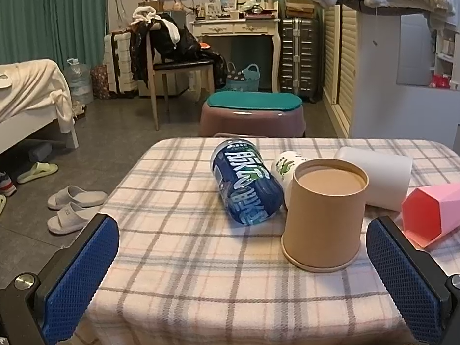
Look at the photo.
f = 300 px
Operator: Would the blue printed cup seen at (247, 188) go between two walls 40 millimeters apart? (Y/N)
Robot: N
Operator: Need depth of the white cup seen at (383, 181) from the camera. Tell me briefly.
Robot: I'd say 330 millimeters.
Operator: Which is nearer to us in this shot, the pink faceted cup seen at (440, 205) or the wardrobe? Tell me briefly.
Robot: The pink faceted cup is the nearer one.
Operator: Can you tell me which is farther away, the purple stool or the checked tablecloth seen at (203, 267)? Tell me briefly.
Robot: It's the purple stool.
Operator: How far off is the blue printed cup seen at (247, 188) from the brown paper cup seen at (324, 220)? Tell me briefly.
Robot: 97 millimeters
